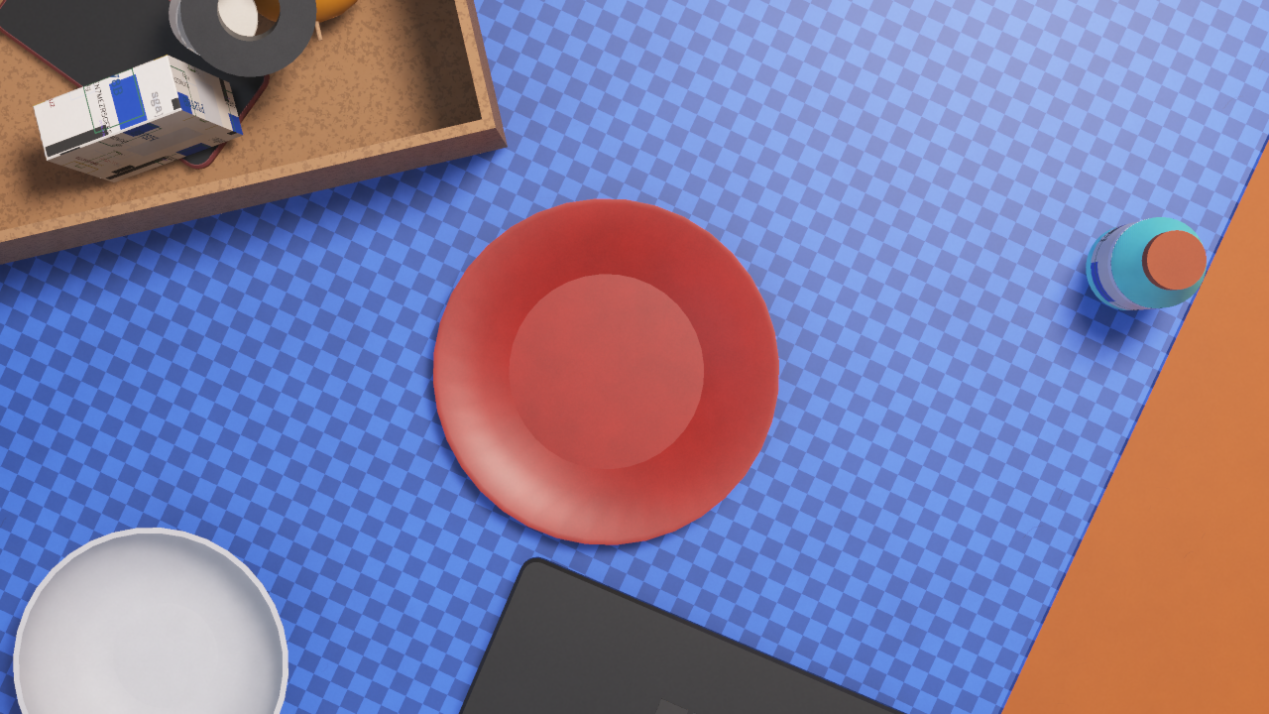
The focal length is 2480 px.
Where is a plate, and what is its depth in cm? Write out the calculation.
Position in the image: (606, 371)
Opposite edges: (442, 426), (769, 317)
Size in pixels = sqrt((769 - 442)**2 + (426 - 317)**2) = 345 px
Actual size ~ 18.9 cm
Depth = focal length * actual size / size in pixels = 2480 * 18.9 / 345 = 135.9 cm
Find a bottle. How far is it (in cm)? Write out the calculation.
Position in the image: (1146, 265)
Opposite edges: (1135, 222), (1156, 307)
Size in pixels = sqrt((1156 - 1135)**2 + (307 - 222)**2) = 88 px
Actual size ~ 4.6 cm
Depth = focal length * actual size / size in pixels = 2480 * 4.6 / 88 = 129.6 cm
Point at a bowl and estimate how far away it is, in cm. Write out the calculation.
Position in the image: (151, 632)
Opposite edges: (21, 620), (281, 620)
Size in pixels = 281 - 21 = 260 px
Actual size ~ 13.8 cm
Depth = focal length * actual size / size in pixels = 2480 * 13.8 / 260 = 131.6 cm
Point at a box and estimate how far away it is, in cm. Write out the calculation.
Position in the image: (138, 119)
Opposite edges: (44, 154), (229, 86)
Size in pixels = sqrt((229 - 44)**2 + (154 - 86)**2) = 197 px
Actual size ~ 10.8 cm
Depth = focal length * actual size / size in pixels = 2480 * 10.8 / 197 = 136.0 cm
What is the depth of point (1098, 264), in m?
1.331
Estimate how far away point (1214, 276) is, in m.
2.108
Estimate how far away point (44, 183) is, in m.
1.367
